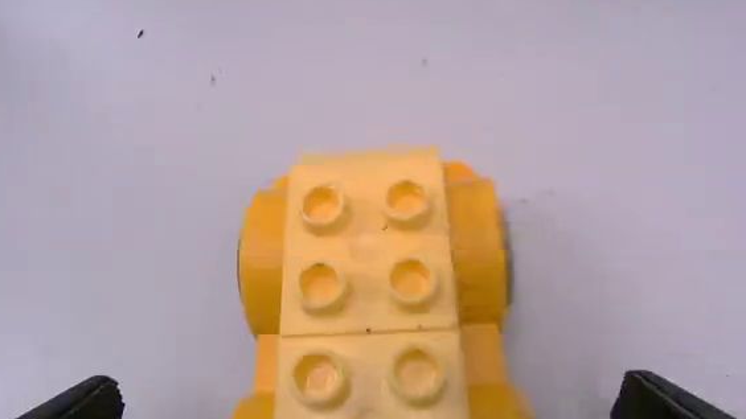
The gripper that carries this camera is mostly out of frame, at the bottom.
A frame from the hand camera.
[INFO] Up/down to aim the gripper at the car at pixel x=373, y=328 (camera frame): up
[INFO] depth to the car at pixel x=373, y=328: 9.1 cm
